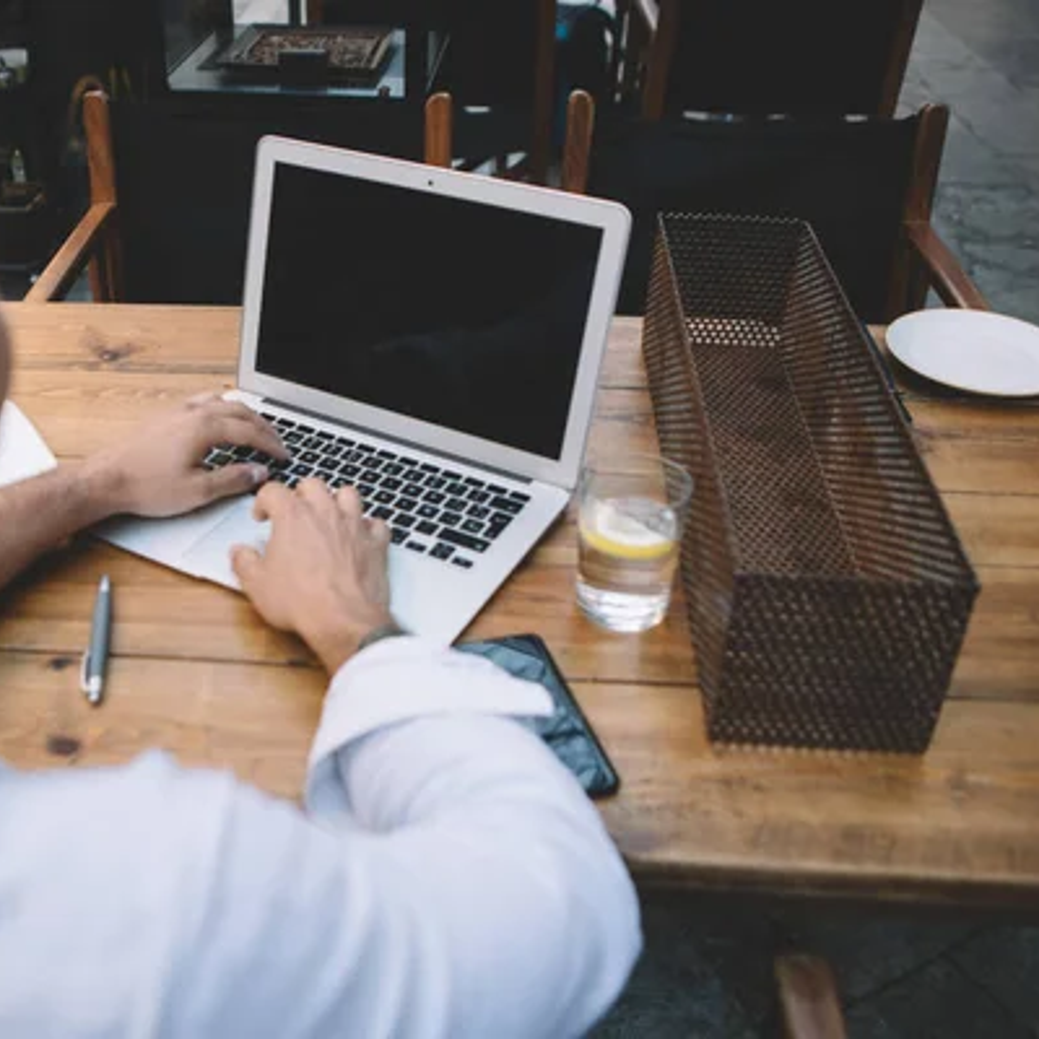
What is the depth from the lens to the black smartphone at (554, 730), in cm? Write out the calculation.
Edges: (479, 639), (616, 794)
Real size parallel to the image plane ≈ 14.9 cm
Size in the image = √((616 - 479)² + (794 - 639)²) = 207 px
Focal length ≈ 1230 px
Depth = focal length · real size / size in the image = 1230 · 14.9 / 207 = 88.5 cm
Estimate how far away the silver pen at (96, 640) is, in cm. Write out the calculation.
Edges: (108, 574), (89, 703)
Real size parallel to the image plane ≈ 10.2 cm
Size in the image = √((108 - 89)² + (703 - 574)²) = 130 px
Depth = focal length · real size / size in the image = 1230 · 10.2 / 130 = 96.5 cm
